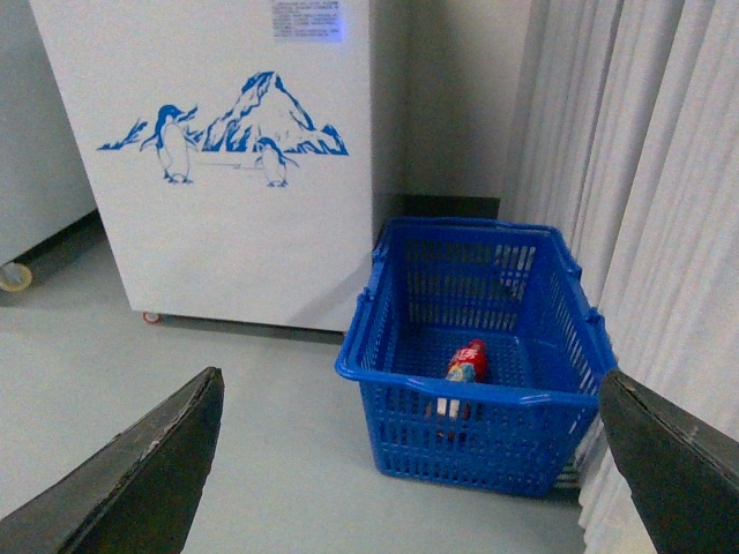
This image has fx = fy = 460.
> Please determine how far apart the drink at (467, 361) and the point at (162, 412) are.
75.1 centimetres
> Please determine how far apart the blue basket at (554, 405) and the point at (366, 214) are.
41.6 centimetres
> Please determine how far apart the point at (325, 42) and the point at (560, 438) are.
60.8 centimetres
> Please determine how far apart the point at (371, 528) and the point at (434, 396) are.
24.5 centimetres
